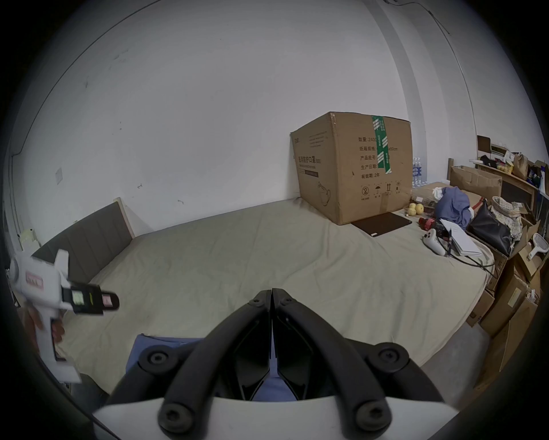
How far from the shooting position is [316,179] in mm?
860

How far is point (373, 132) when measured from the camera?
57.4 cm

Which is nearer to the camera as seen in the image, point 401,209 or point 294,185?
point 401,209

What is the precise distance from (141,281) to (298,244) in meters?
0.693

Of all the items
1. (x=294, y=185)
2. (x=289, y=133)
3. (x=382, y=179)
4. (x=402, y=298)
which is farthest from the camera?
(x=294, y=185)

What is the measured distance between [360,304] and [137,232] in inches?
64.43

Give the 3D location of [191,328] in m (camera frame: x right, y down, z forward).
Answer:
(-0.211, 0.275, 0.320)

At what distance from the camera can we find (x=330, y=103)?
1.027 meters

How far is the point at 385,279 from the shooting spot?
0.366 metres

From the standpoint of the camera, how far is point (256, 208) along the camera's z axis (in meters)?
1.154

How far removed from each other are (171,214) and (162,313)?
97.0 centimetres

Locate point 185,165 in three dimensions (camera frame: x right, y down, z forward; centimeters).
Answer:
(-65.5, -40.2, 103.9)

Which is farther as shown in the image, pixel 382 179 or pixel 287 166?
pixel 287 166

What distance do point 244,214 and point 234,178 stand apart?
0.949 ft

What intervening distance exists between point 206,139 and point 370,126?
1023 mm

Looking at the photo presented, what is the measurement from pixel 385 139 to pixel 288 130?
0.704m

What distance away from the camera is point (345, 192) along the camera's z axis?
66.1 cm

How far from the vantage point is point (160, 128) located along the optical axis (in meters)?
0.893

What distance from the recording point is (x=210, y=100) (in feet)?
2.953

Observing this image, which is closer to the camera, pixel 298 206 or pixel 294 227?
pixel 294 227

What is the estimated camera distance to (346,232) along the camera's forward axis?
2.100 feet

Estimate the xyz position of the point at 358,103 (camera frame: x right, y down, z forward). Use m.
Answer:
(0.716, -0.999, 1.041)

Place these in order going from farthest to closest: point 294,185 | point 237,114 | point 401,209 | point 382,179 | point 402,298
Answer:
point 294,185
point 237,114
point 401,209
point 382,179
point 402,298
